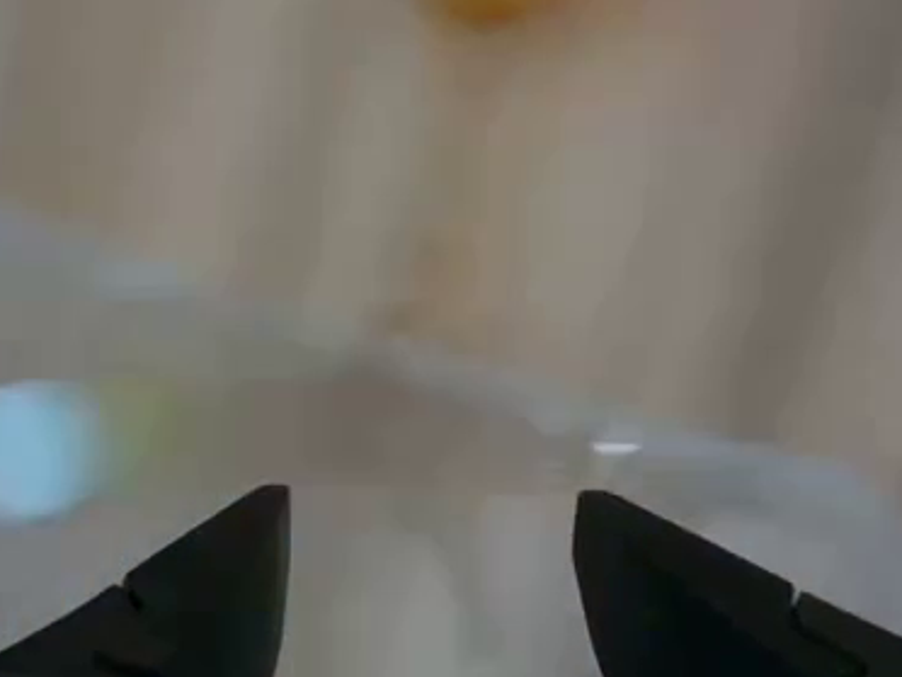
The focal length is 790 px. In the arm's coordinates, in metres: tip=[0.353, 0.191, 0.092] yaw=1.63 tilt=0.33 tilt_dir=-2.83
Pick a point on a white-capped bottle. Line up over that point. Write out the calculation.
White-capped bottle: at (20, 447)
Going straight down, the gripper lands at: (448, 455)
Gap right in the picture ~ -0.116 m
Gap up in the picture ~ 0.003 m
Picture right, in the arm's axes = (cos(yaw), sin(yaw)) = (cos(1.63), sin(1.63)) = (-0.059, 0.998)
Picture up, in the arm's axes = (-sin(yaw), cos(yaw)) = (-0.998, -0.059)
Move = gap right * picture right + gap up * picture up = -0.116 * (-0.059, 0.998) + 0.003 * (-0.998, -0.059) = (0.004, -0.116) m
Target = tip + move = (0.353, 0.191) + (0.004, -0.116) = (0.357, 0.075) m
Distance to move = sqrt(0.004**2 + (-0.116)**2) = 0.116 m
Lined up already (within 0.02 m)? 0.116 >= 0.02, so no
